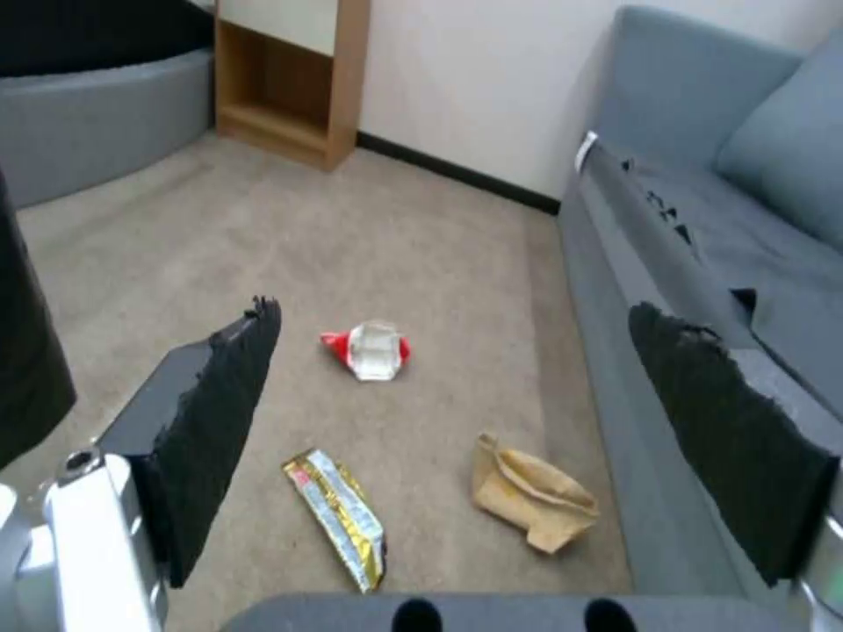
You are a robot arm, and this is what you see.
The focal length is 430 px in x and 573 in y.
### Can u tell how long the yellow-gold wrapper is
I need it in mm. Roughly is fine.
181 millimetres.

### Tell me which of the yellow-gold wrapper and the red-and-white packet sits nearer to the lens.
The yellow-gold wrapper.

